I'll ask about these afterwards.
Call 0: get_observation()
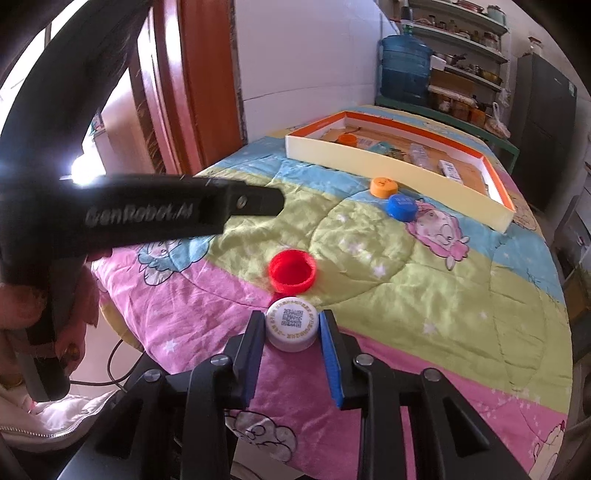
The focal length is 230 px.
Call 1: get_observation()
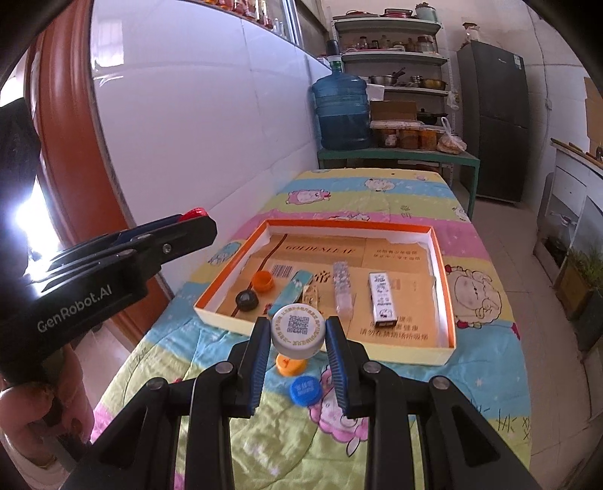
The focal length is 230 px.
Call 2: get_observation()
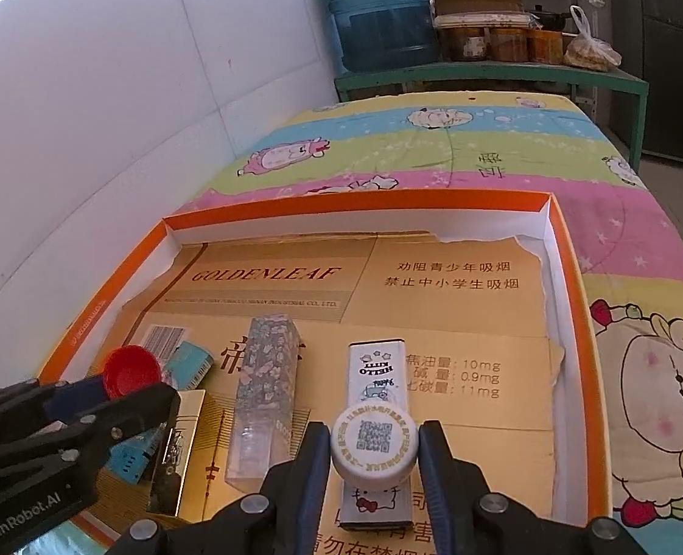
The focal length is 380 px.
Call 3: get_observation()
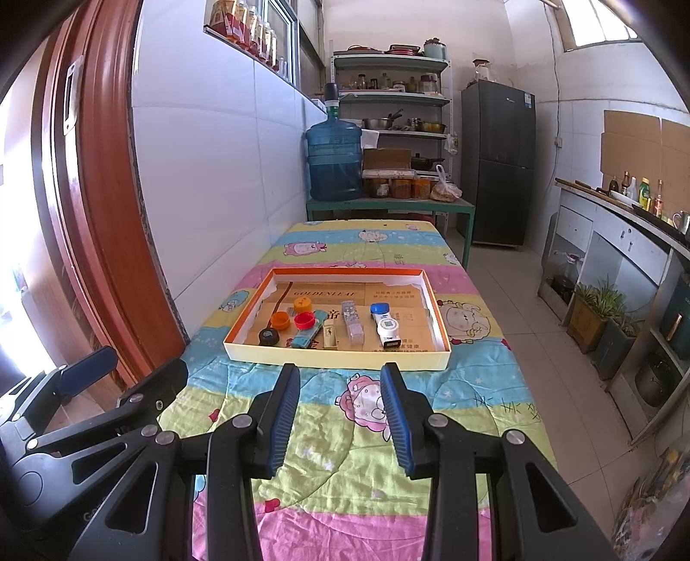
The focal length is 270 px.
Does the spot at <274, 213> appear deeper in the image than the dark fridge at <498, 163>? No
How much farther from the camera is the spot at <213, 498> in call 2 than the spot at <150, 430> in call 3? 6.7 cm
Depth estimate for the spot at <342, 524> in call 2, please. About 10.6 cm
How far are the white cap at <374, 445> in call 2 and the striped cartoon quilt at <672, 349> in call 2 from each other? About 15.7 cm
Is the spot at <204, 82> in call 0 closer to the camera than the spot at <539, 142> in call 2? Yes
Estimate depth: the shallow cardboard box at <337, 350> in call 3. About 34.8 cm
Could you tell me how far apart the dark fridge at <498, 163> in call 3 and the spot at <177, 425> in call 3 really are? About 241.1 cm
